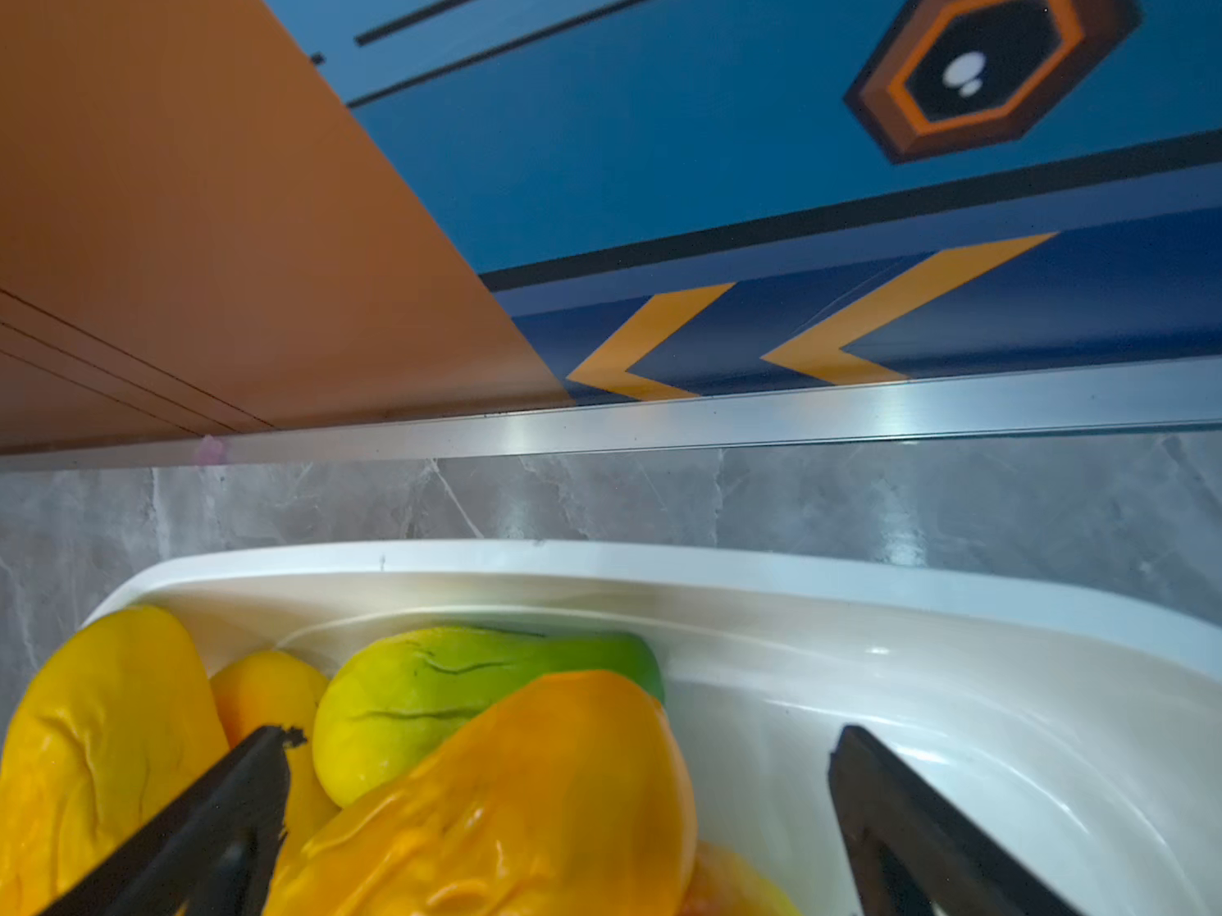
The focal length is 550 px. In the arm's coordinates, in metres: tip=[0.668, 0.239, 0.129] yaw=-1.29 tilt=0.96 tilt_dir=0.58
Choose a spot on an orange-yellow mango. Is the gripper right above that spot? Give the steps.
Orange-yellow mango: at (512, 821)
Where the gripper would land: (609, 748)
Error right in the picture ≈ -0.016 m
Error up in the picture ≈ -0.012 m
Picture right, in the arm's axes = (cos(yaw), sin(yaw)) = (cos(-1.29), sin(-1.29)) = (0.277, -0.961)
Picture up, in the arm's axes = (-sin(yaw), cos(yaw)) = (0.961, 0.277)
Move = error right × picture right + error up × picture up = -0.016 × (0.277, -0.961) + (-0.012) × (0.961, 0.277) = (-0.016, 0.012) m
Target = tip + move = (0.668, 0.239) + (-0.016, 0.012) = (0.652, 0.251) m
Length of the move = √((-0.016)² + 0.012²) = 0.02000 m
Lined up (within 0.02 m)? 0.02000 ≥ 0.02, so no
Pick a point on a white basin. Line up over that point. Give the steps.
White basin: at (641, 561)
Where the gripper would land: (609, 748)
Error right in the picture ≈ 0.009 m
Error up in the picture ≈ 0.037 m
Picture right, in the arm's axes = (cos(yaw), sin(yaw)) = (cos(-1.29), sin(-1.29)) = (0.277, -0.961)
Picture up, in the arm's axes = (-sin(yaw), cos(yaw)) = (0.961, 0.277)
Move = error right × picture right + error up × picture up = 0.009 × (0.277, -0.961) + 0.037 × (0.961, 0.277) = (0.038, 0.002) m
Target = tip + move = (0.668, 0.239) + (0.038, 0.002) = (0.706, 0.241) m
Length of the move = √(0.038² + 0.002²) = 0.038 m
Lined up to begin with (within 0.02 m)? 0.038 ≥ 0.02, so no
